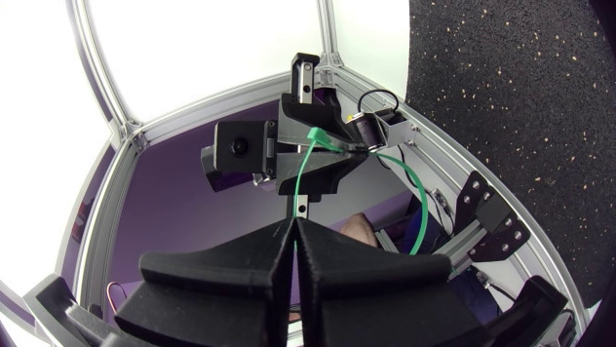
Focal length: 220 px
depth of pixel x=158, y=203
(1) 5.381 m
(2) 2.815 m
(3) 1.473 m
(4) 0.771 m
(3)
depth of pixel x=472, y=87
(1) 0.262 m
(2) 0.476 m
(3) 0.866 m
(1)
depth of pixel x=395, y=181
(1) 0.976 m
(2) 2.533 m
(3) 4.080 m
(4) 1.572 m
(4)
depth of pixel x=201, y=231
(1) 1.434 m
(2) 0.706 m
(1)
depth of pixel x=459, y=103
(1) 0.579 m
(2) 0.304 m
(2)
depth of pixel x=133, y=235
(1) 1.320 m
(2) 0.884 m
(1)
